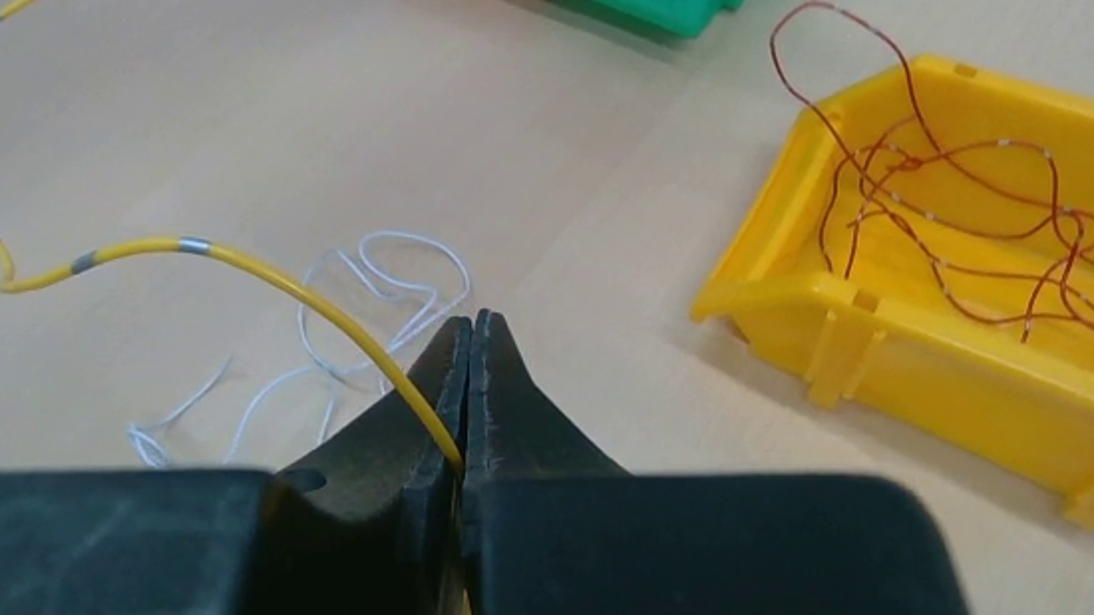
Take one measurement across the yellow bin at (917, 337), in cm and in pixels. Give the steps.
Real span ≈ 12.9 cm
Edges: (910, 420), (1060, 92)
Apparent span = sqrt((1060 - 910)^2 + (420 - 92)^2) = 361 px
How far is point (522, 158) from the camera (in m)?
0.40
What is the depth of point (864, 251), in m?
0.34
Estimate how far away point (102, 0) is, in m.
0.53
